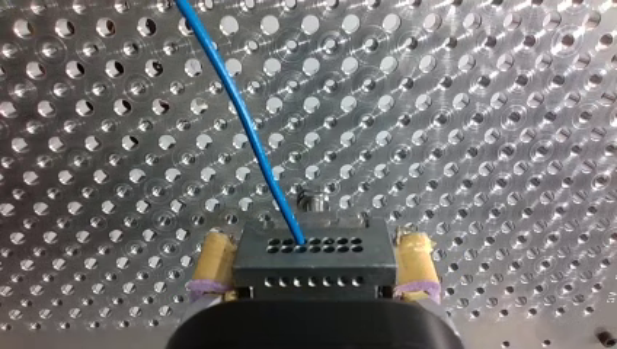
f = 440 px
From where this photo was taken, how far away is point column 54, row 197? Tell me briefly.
Somewhere near 0.244 m.
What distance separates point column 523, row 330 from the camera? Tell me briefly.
About 0.296 m from the camera.
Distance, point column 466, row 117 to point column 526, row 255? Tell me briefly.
Around 0.102 m, point to point.
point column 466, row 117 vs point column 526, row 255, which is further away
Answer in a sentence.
Point column 526, row 255 is further away.
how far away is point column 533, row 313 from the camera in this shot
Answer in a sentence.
I'd say 0.291 m.
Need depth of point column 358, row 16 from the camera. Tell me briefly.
Looks like 0.204 m.
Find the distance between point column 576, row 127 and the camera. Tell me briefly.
0.230 m.
